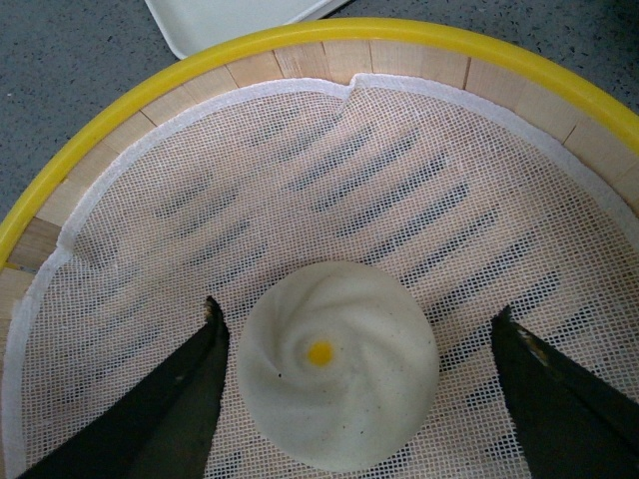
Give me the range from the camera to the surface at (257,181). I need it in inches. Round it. 6
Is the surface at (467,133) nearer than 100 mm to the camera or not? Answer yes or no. No.
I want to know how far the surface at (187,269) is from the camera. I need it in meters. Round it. 0.15
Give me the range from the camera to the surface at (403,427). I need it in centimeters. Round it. 10
